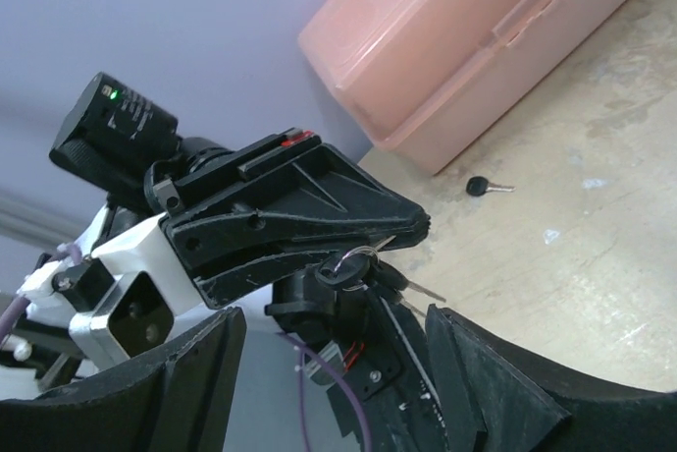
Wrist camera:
<question>Should the TCP slide left or right to align with the key at (479, 186)?</question>
<answer>right</answer>
<question>In the left-right direction, how far is the pink plastic case at (430, 51) from the fingers? In m, please. Leave out the unit. Use signs: + is right.</question>
<answer>+0.099</answer>
<question>what's the forward distance to the key at (479, 186) from the fingertips along the approach axis
In m, please. Leave out the unit.</question>
<answer>0.320</answer>
